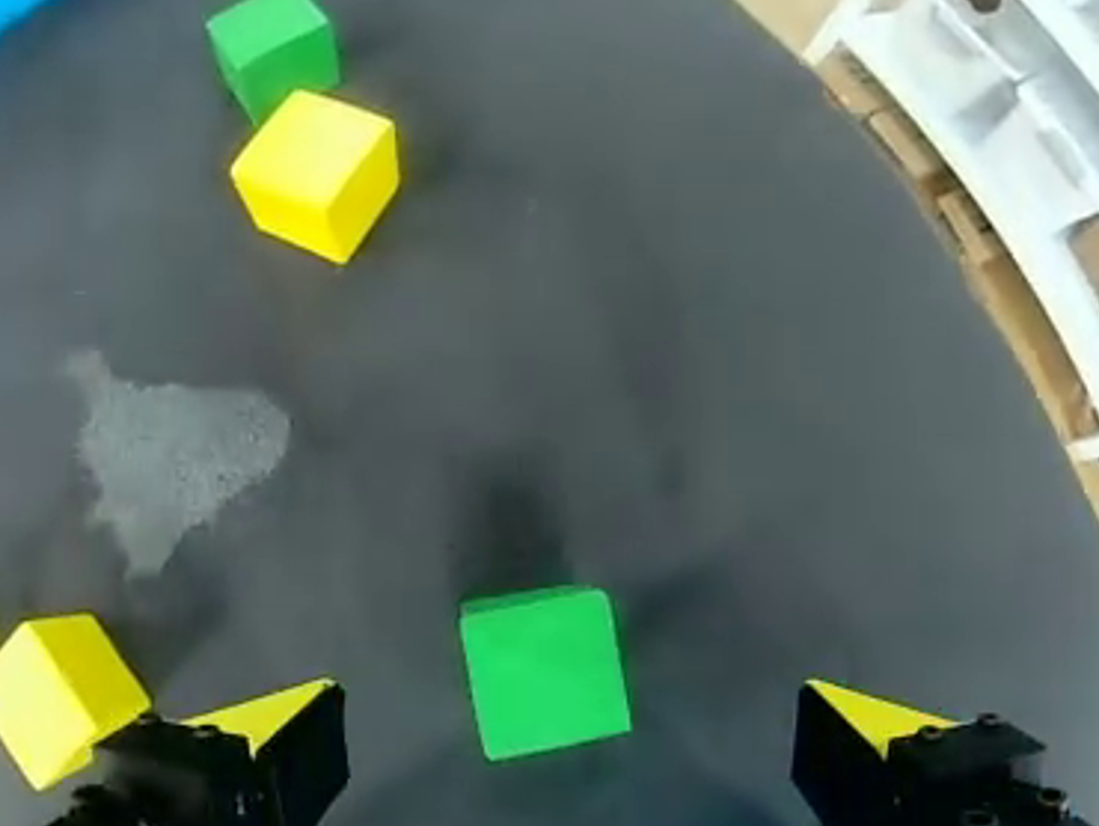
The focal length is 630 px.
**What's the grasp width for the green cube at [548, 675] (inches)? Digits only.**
1.2

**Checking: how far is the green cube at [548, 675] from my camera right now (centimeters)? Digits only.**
11.7

